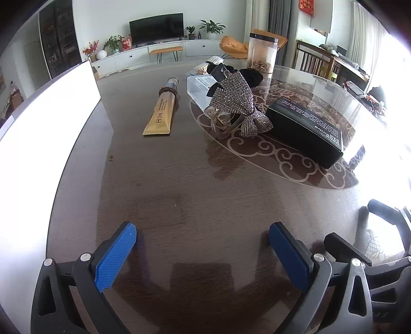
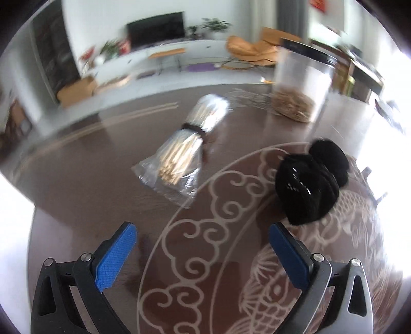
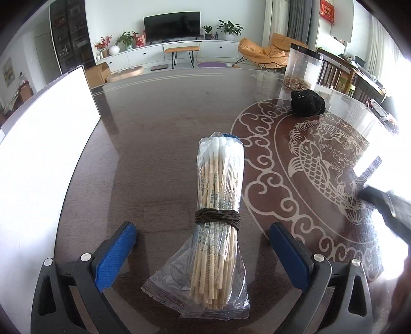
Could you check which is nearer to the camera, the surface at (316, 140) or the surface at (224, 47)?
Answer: The surface at (316, 140).
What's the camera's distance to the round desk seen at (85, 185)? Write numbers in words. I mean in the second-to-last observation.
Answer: Fifteen centimetres.
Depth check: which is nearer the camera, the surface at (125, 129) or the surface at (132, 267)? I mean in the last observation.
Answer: The surface at (132, 267).
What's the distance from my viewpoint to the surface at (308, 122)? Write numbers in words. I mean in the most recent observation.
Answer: Twenty-one centimetres.
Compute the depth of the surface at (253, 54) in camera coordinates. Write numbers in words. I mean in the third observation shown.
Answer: One hundred thirty-four centimetres.
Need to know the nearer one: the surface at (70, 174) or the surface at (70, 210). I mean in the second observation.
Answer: The surface at (70, 210).
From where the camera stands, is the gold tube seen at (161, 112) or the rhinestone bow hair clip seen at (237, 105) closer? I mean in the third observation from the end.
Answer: The rhinestone bow hair clip.
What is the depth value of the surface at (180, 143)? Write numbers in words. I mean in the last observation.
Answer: Eighteen centimetres.
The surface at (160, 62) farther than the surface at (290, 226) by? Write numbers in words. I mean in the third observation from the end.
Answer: One hundred ninety-one centimetres.
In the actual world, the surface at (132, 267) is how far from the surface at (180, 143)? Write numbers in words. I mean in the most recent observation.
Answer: Fourteen centimetres.
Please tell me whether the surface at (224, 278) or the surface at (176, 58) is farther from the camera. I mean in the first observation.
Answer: The surface at (176, 58).
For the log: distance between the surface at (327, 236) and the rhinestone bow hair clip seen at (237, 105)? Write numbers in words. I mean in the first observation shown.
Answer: Fifteen centimetres.
